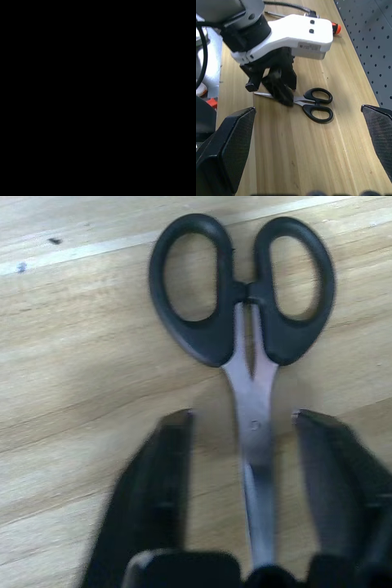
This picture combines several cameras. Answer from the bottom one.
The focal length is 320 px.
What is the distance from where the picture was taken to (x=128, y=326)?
0.391 ft

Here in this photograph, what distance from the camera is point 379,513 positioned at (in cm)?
6.8

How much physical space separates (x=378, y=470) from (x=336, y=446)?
1.1cm

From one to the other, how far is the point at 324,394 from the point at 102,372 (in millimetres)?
85

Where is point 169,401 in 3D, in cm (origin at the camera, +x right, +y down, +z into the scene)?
(-1.0, 0.3, 11.9)

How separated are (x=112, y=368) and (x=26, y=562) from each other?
7.5 cm

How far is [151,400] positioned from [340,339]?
7.9cm

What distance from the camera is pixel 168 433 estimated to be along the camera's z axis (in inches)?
3.85

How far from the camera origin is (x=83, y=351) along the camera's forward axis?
0.388 feet

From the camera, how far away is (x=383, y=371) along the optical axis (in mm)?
127

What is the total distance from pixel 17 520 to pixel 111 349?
6.8 cm

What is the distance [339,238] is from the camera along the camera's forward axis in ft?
0.416

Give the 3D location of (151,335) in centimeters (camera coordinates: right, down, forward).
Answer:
(-1.6, -2.1, 12.0)

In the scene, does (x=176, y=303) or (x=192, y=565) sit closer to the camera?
(x=192, y=565)

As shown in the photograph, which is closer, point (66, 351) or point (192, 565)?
point (192, 565)

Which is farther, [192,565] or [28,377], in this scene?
[28,377]

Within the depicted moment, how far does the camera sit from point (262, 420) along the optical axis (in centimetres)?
11.6

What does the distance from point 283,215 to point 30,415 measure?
0.121m

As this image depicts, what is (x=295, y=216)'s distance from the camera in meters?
0.124

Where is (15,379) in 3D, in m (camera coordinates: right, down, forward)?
(-0.063, -0.004, 0.117)

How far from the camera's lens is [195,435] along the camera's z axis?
0.391 feet
